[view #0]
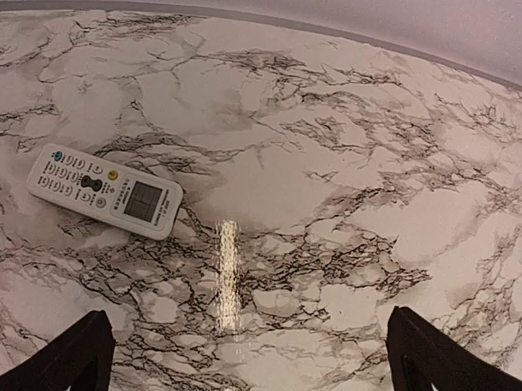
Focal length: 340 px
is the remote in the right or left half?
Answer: left
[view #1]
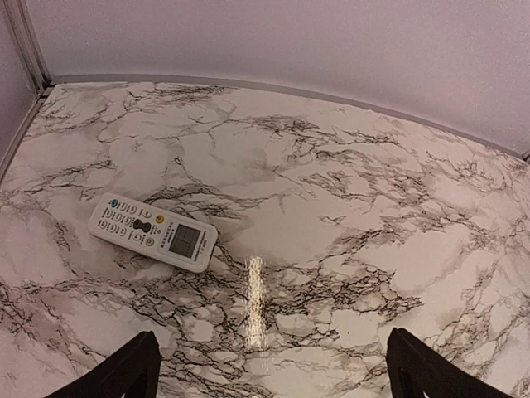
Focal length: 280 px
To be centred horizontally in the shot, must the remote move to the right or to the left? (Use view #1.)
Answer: right
